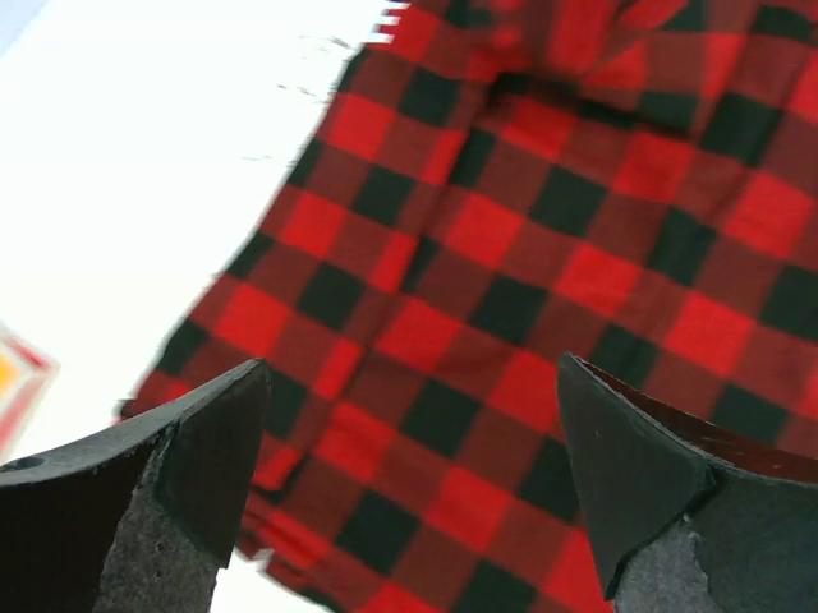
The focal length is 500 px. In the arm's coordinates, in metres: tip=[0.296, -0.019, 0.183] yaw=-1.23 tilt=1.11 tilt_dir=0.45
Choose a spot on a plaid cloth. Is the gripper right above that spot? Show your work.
Plaid cloth: pixel (529, 181)
Where the gripper would land: (473, 395)
Offset right in the image ≈ 0.042 m
Offset up in the image ≈ 0.139 m
Image right, in the arm's axes = (cos(yaw), sin(yaw)) = (cos(-1.23), sin(-1.23)) = (0.334, -0.942)
Image up, in the arm's axes = (-sin(yaw), cos(yaw)) = (0.942, 0.334)
Move = offset right * image right + offset up * image up = 0.042 * (0.334, -0.942) + 0.139 * (0.942, 0.334) = (0.145, 0.007) m
Goal = tip + move = (0.296, -0.019) + (0.145, 0.007) = (0.441, -0.012) m
Length of the move = sqrt(0.145^2 + 0.007^2) = 0.145 m
Lined up (within 0.02 m)? 0.145 >= 0.02, so no
